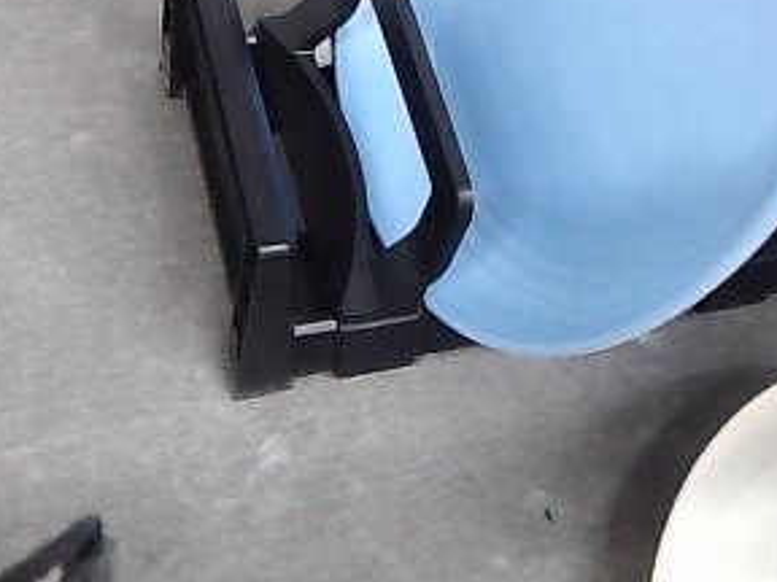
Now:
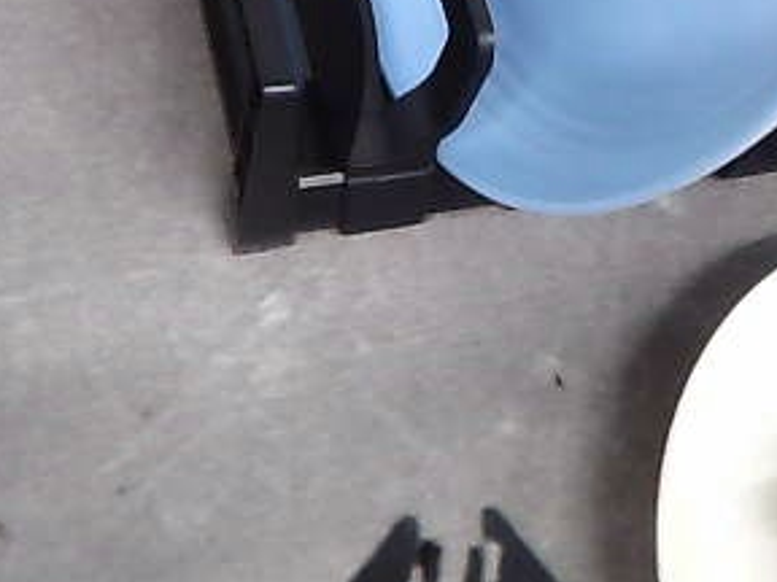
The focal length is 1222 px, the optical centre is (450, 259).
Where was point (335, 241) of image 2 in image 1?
[330, 384]
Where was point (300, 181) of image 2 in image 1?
[296, 329]
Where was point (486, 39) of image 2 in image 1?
[466, 194]
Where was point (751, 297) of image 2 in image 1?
[730, 426]
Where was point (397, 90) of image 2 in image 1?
[386, 240]
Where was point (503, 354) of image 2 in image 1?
[493, 489]
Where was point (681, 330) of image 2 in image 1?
[664, 461]
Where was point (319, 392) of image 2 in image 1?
[317, 531]
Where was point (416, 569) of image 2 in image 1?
on the gripper
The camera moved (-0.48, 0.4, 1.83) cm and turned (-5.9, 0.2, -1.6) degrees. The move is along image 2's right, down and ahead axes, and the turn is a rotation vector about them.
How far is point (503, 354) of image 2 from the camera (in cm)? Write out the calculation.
In image 1: (493, 489)
Lens distortion: small
With the camera's turn undone = (493, 489) rotated by (5.9, -0.2, 1.6) degrees = (484, 362)
Disparity in x = 484 - 503 = -19 px
Pixels from centre = 484 - 450 = 34 px
Depth = (focal length * move right - pixels from centre * move ahead) / disparity = (1222 * (-0.48) - 34 * 1.83) / (-19) = (-586.56 - 62.22) / (-19) = -648.78 / (-19) = 34.1 cm
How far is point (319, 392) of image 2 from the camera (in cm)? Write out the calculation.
In image 1: (317, 531)
Lens distortion: small
With the camera's turn undone = (317, 531) rotated by (5.9, -0.2, 1.6) degrees = (309, 398)
Disparity in x = 309 - 319 = -10 px
Pixels from centre = 309 - 450 = -141 px
Depth = (focal length * move right - pixels from centre * move ahead) / disparity = (1222 * (-0.48) - (-141) * 1.83) / (-10) = (-586.56 - (-258.03)) / (-10) = -328.53 / (-10) = 32.9 cm
